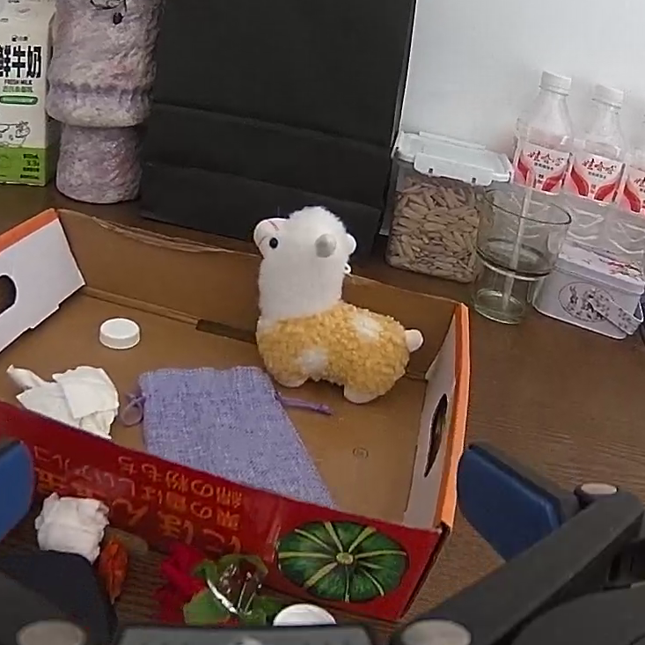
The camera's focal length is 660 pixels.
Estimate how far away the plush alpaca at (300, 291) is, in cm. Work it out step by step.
Physical size ≈ 14.0 cm
Edges: (256, 228), (376, 397)
Apparent size = √((376 - 256)² + (397 - 228)²) = 207 px
Depth = focal length · physical size / apparent size = 660 · 14.0 / 207 = 44.6 cm
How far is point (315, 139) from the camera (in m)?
0.63
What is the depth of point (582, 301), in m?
0.58
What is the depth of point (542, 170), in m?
0.62
